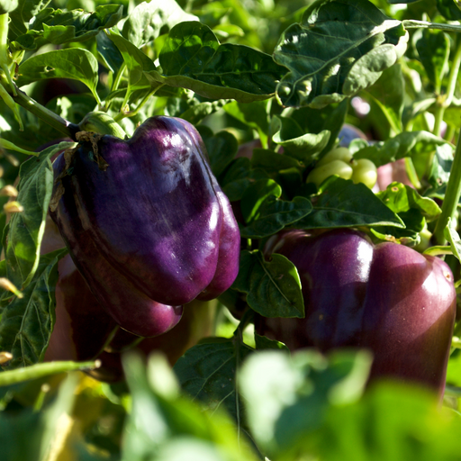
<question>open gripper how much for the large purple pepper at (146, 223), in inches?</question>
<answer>about 3.2in</answer>
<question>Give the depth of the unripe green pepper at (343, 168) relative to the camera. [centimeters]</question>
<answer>about 51.7cm</answer>
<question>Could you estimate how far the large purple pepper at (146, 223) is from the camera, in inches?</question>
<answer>about 15.7in</answer>
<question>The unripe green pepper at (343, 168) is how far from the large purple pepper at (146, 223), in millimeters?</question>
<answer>about 168mm</answer>
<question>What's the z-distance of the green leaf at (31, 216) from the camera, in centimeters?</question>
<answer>about 37.6cm</answer>
